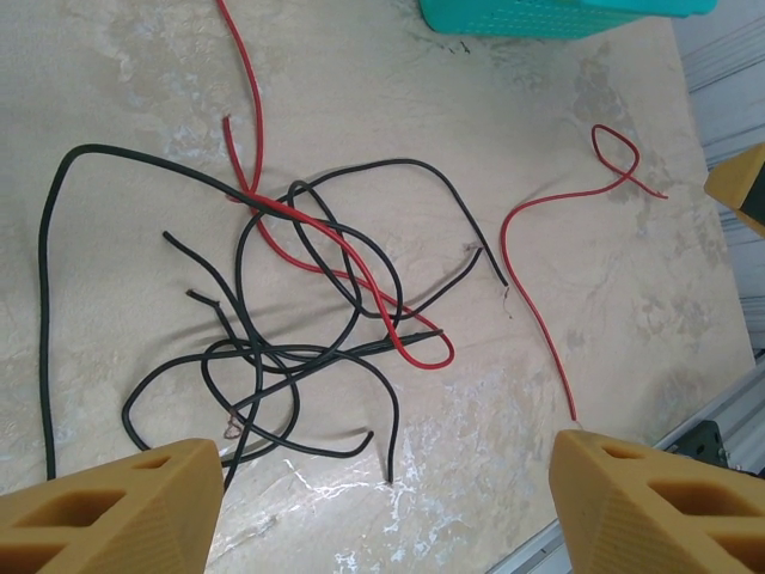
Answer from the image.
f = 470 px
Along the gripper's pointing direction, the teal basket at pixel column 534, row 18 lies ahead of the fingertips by thirty-two centimetres.
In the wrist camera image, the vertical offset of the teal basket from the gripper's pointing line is ten centimetres up.
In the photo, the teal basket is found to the right of the gripper.
